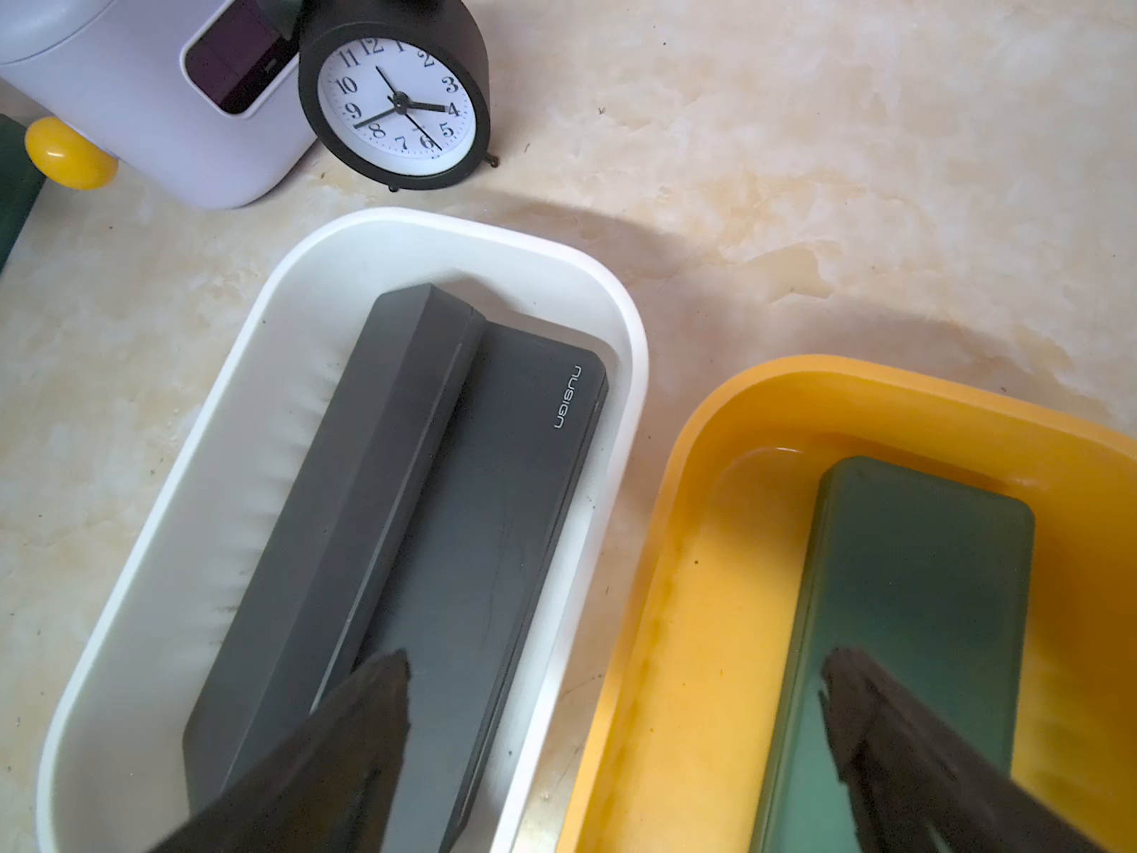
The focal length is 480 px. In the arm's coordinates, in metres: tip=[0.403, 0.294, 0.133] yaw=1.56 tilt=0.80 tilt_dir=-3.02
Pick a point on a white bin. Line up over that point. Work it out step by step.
White bin: pixel (111, 774)
Where the gripper would land: (635, 660)
Offset right in the picture: about -0.187 m
Offset up in the picture: about -0.041 m
Picture right, in the arm's axes = (cos(yaw), sin(yaw)) = (cos(1.56), sin(1.56)) = (0.011, 1.000)
Picture up, in the arm's axes = (-sin(yaw), cos(yaw)) = (-1.000, 0.011)
Move = offset right * picture right + offset up * picture up = -0.187 * (0.011, 1.000) + (-0.041) * (-1.000, 0.011) = (0.039, -0.187) m
Target = tip + move = (0.403, 0.294) + (0.039, -0.187) = (0.442, 0.107) m
Length of the move = sqrt(0.039^2 + (-0.187)^2) = 0.191 m
Lined up before the move (within 0.02 m)? 0.191 >= 0.02, so no
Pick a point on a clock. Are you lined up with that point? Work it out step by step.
Clock: pixel (390, 57)
Where the gripper would land: (635, 660)
Offset right in the picture: about -0.108 m
Offset up in the picture: about 0.231 m
Picture right, in the arm's axes = (cos(yaw), sin(yaw)) = (cos(1.56), sin(1.56)) = (0.011, 1.000)
Picture up, in the arm's axes = (-sin(yaw), cos(yaw)) = (-1.000, 0.011)
Move = offset right * picture right + offset up * picture up = -0.108 * (0.011, 1.000) + 0.231 * (-1.000, 0.011) = (-0.232, -0.105) m
Target = tip + move = (0.403, 0.294) + (-0.232, -0.105) = (0.171, 0.189) m
Length of the move = sqrt((-0.232)^2 + (-0.105)^2) = 0.255 m
Lined up (within 0.02 m)? 0.255 >= 0.02, so no
